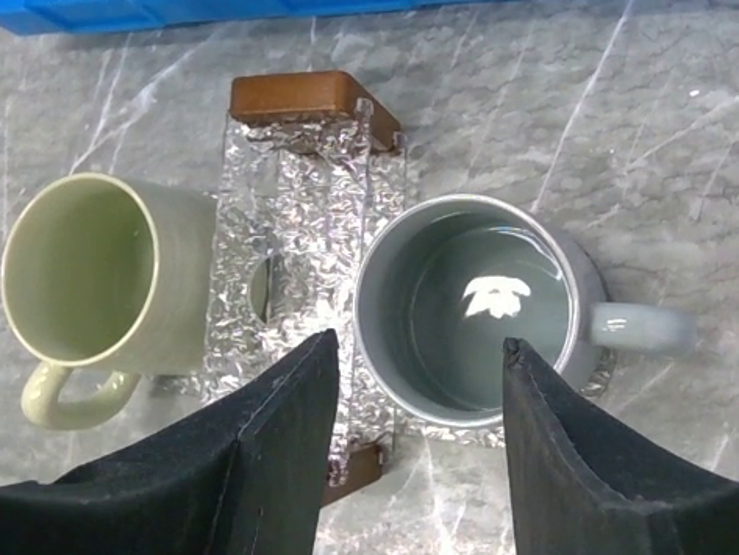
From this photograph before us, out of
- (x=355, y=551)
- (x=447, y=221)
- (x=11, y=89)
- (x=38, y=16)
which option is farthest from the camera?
(x=11, y=89)

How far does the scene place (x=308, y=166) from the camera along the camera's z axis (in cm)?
31.5

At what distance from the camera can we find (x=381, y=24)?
383 mm

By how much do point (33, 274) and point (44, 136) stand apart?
0.155 meters

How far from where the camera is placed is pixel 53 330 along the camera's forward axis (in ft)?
1.142

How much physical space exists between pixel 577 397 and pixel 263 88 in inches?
9.82

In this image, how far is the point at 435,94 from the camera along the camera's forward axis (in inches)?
14.45

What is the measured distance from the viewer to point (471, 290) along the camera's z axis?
0.347 metres

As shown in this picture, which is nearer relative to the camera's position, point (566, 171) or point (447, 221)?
point (447, 221)

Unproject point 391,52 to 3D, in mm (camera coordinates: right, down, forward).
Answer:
(13, -126, 379)

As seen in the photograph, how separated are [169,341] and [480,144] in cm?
18.4

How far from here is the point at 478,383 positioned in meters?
0.335

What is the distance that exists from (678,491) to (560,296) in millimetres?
271

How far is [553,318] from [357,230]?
109 mm

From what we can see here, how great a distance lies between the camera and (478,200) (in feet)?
0.847

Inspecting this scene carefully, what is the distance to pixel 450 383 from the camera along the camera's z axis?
13.26 inches

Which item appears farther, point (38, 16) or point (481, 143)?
point (38, 16)

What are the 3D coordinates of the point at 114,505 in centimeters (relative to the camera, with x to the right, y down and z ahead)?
(-2.0, 1.8, 5.5)

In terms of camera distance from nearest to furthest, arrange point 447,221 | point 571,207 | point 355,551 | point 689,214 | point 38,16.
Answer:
point 447,221, point 689,214, point 571,207, point 355,551, point 38,16

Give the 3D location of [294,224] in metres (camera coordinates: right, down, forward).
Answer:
(-0.033, -0.024, 0.315)

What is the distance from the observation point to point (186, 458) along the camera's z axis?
0.084 m

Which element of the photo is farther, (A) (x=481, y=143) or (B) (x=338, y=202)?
(A) (x=481, y=143)

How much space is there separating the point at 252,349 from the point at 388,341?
6.4cm
